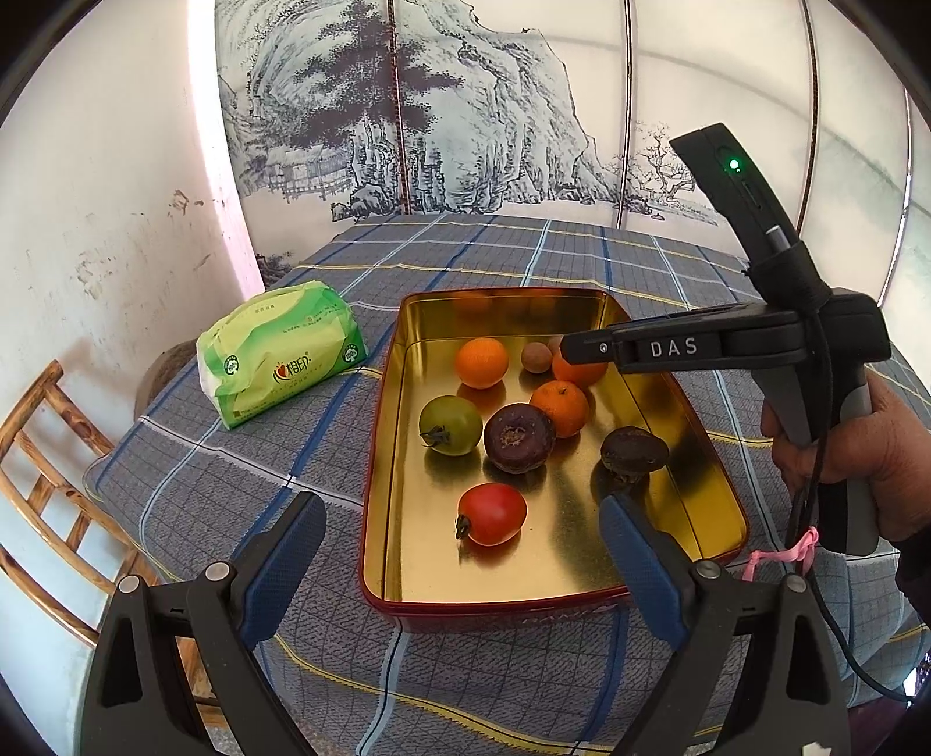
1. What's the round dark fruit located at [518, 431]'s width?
4.0 centimetres
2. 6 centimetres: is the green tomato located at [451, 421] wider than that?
no
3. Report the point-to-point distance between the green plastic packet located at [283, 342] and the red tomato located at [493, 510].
19.3 centimetres
